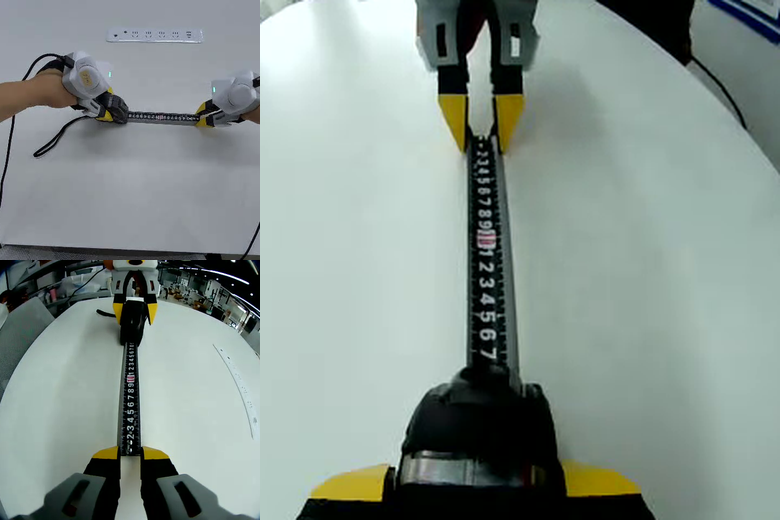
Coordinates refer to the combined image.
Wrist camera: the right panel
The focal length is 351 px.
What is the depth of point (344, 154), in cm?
28.1
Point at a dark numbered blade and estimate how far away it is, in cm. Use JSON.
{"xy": [486, 260], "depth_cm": 19.2}
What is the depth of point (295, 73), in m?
0.42
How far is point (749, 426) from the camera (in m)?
0.15
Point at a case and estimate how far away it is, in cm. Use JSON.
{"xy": [476, 489], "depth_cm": 7.9}
